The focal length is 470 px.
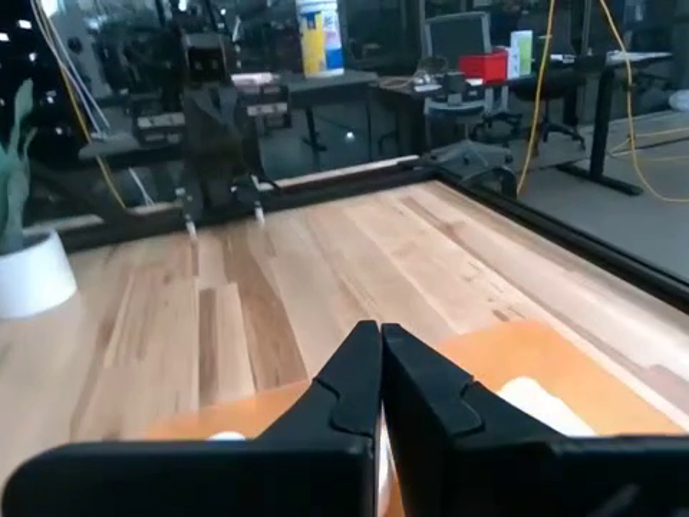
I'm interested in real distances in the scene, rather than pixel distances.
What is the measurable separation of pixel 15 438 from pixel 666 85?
5169 millimetres

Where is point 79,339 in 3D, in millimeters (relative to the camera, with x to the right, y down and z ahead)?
(-259, 79, 450)

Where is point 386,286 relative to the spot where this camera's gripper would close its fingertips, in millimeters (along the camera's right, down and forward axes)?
(34, 10, 375)

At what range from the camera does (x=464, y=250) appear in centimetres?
53.8

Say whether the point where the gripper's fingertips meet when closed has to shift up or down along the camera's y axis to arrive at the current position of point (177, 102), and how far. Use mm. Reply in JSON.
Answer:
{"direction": "up", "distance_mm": 196}

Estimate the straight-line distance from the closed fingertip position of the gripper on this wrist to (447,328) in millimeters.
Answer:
310

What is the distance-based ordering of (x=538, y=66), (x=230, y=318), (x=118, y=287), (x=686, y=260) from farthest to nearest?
(x=538, y=66) → (x=686, y=260) → (x=118, y=287) → (x=230, y=318)

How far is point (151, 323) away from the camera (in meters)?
0.464

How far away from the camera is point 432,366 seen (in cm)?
8.0

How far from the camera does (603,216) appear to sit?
8.540 feet

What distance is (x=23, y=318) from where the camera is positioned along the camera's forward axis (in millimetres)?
500

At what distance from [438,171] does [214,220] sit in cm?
37.4

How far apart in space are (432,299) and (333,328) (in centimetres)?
10.2

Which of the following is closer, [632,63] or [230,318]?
[230,318]

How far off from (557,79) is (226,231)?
2.595 meters

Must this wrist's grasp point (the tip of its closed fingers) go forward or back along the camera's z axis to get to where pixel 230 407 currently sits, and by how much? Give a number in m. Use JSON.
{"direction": "forward", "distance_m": 0.154}

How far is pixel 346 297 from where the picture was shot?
47.2cm

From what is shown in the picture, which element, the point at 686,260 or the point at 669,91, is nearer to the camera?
the point at 686,260

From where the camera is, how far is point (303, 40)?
1207mm

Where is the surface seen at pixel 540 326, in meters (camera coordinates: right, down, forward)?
(0.121, 0.042, 0.287)

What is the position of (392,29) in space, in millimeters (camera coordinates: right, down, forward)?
(343, -1643, 3334)

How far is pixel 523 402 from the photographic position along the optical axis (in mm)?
268

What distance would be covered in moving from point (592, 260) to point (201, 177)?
532mm

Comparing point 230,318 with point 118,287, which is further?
point 118,287

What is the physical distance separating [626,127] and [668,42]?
103.6 cm

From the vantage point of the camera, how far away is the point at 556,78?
2574 mm

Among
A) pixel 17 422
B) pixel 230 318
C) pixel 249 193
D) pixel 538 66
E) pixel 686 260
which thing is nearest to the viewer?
pixel 17 422
